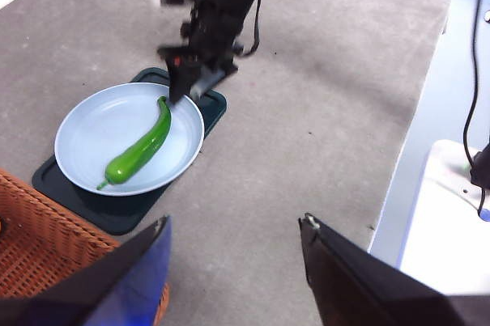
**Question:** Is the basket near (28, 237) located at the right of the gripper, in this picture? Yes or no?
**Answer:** no

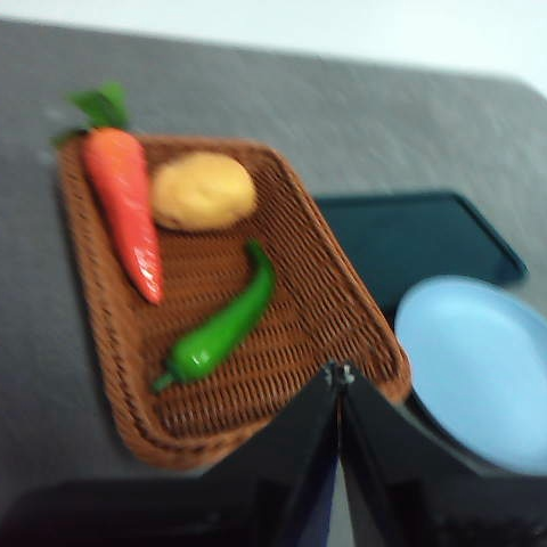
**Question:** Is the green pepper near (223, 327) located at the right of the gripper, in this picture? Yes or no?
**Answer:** no

